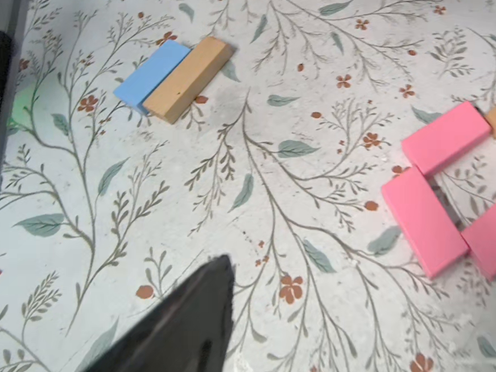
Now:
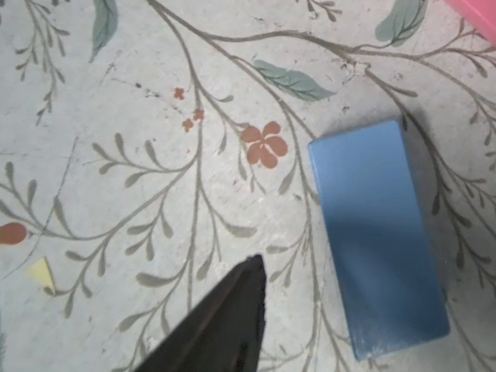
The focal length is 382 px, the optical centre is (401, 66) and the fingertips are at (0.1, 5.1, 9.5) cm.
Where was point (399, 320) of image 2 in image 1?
out of view
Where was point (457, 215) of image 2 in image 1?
out of view
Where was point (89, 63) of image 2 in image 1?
[227, 213]
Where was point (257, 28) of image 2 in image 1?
[311, 223]
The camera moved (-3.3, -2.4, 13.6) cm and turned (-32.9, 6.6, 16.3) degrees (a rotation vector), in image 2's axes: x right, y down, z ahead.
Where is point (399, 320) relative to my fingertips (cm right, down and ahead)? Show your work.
Same point in image 1: out of view, so can't triangulate
Estimated depth ≈ 11.0 cm
Right of the camera ≈ 0.0 cm
Down from the camera ≈ 6.8 cm
Offset = (right, down, depth) − fingertips = (0.0, 6.8, 11.0) − (0.1, 5.1, 9.5) = (-0.1, 1.7, 1.5) cm
Between the fingers? no
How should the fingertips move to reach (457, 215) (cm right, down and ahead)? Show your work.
Same point in image 1: out of view, so can't triangulate
Estimated depth ≈ 12.6 cm
Right of the camera ≈ 1.9 cm
Down from the camera ≈ 4.6 cm
Offset = (right, down, depth) − fingertips = (1.9, 4.6, 12.6) − (0.1, 5.1, 9.5) = (1.8, -0.5, 3.1) cm
Between the fingers? no
